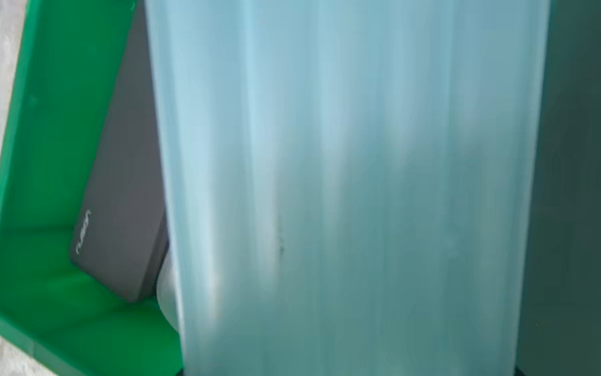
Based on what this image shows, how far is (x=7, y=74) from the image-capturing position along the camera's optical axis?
0.33 m

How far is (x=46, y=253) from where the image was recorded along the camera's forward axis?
246mm

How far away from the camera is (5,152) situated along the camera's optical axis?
8.71 inches

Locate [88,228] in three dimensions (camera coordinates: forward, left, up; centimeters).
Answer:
(24.2, 13.8, -2.5)

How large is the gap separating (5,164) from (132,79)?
85mm

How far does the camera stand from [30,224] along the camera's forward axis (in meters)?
0.24

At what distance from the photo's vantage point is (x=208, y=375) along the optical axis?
76 millimetres

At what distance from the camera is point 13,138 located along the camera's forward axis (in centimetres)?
21.9

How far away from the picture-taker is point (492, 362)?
76 mm

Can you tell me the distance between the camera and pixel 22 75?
21.5 cm

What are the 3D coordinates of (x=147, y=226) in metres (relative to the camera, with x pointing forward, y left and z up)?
(0.220, 0.092, -0.022)

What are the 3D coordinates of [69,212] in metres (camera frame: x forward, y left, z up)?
(0.249, 0.154, -0.015)

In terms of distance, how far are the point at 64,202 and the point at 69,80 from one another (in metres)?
0.07

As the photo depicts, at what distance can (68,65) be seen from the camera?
0.23 meters
